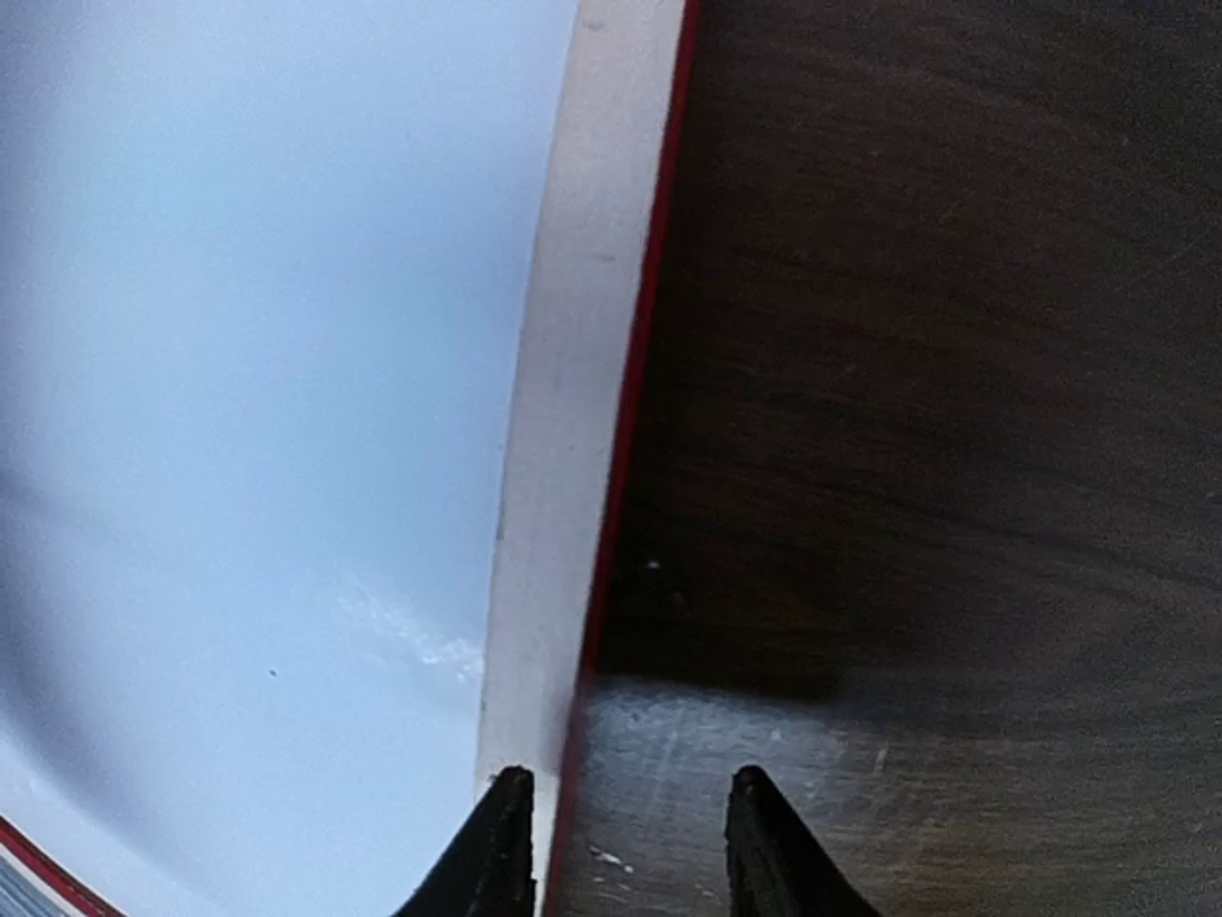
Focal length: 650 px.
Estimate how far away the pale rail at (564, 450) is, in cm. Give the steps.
True size ≈ 1.7 cm
Endpoints: (509, 442), (611, 458)
Size in pixels = √((611 − 509)² + (458 − 442)²) = 103 px
Distance = focal length × true size / size in pixels = 650 × 1.7 / 103 = 10.7 cm
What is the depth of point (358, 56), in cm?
10.1
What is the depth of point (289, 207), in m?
0.108
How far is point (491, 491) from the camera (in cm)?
11.1
